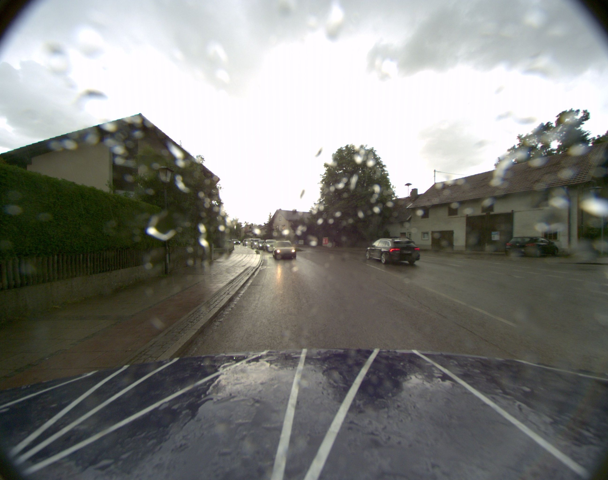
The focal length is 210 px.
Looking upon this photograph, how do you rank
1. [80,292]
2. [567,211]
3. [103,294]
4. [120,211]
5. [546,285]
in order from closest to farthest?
[80,292] → [103,294] → [120,211] → [546,285] → [567,211]

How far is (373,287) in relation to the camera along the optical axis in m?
7.15

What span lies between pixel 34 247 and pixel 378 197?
26.8 m

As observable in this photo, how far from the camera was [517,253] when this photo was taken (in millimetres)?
15120

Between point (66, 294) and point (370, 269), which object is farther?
point (370, 269)

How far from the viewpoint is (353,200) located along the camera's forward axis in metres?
27.2

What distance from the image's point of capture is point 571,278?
306 inches

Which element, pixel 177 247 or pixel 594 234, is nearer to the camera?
pixel 177 247

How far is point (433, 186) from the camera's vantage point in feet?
96.6

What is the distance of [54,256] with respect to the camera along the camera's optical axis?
14.4ft

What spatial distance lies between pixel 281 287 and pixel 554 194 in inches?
905

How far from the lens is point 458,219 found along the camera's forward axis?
22.7 m

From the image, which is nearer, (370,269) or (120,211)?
(120,211)

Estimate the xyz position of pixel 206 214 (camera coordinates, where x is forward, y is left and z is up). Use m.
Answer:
(12.51, 5.77, 1.61)

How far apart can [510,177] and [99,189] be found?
3761cm

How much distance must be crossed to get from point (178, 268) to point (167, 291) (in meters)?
3.40

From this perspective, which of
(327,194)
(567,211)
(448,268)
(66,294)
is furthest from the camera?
(327,194)

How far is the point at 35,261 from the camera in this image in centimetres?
405

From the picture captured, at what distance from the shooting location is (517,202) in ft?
61.2

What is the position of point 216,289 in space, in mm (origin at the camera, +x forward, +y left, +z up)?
(6814, 2846, -1496)

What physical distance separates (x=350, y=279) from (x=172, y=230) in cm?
768

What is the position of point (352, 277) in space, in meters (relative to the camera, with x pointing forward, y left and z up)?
(9.20, -2.04, -1.49)

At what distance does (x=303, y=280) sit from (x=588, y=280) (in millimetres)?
10128
